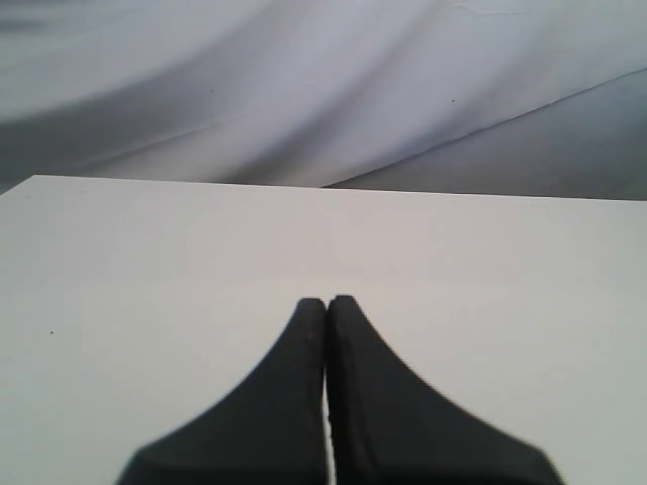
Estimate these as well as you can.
The spot at (548, 221) is it farther from camera than the spot at (53, 101)? (Y/N) N
How much distance separates the camera from the spot at (350, 107)? In cm, please. About 90.6 cm
Looking at this photo, what's the depth of the spot at (316, 273)? In cm, please. About 51.3 cm
